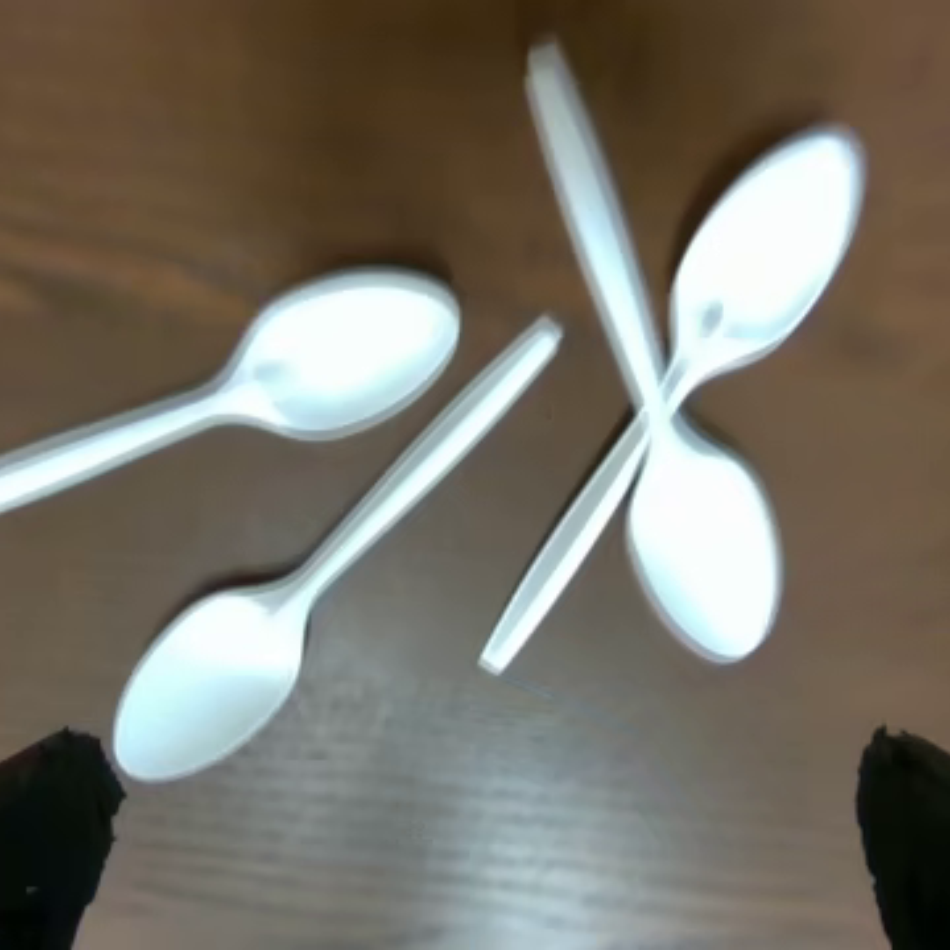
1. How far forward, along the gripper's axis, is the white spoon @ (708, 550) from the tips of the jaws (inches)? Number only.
5
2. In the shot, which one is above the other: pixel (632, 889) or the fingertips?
the fingertips
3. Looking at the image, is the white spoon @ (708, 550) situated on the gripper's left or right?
right
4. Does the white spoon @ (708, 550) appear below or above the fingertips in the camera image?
above
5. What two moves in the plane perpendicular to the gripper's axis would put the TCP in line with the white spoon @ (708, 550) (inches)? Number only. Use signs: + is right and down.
[3, 2]
